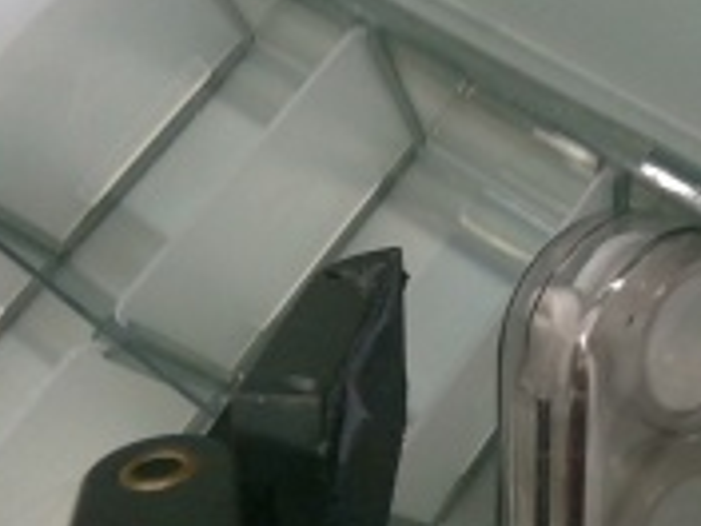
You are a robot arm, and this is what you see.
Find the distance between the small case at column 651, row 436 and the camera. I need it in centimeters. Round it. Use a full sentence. The small case at column 651, row 436 appears at a camera distance of 11 cm.
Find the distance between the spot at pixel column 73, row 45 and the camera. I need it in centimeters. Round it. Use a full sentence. The spot at pixel column 73, row 45 appears at a camera distance of 17 cm.
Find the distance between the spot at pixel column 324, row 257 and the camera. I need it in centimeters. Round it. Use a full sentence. The spot at pixel column 324, row 257 appears at a camera distance of 17 cm.
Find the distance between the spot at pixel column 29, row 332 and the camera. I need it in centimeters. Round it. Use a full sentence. The spot at pixel column 29, row 332 appears at a camera distance of 19 cm.
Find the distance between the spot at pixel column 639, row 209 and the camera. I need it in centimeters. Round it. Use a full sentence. The spot at pixel column 639, row 209 appears at a camera distance of 12 cm.
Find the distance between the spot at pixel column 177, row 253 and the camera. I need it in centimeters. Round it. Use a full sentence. The spot at pixel column 177, row 253 appears at a camera distance of 14 cm.
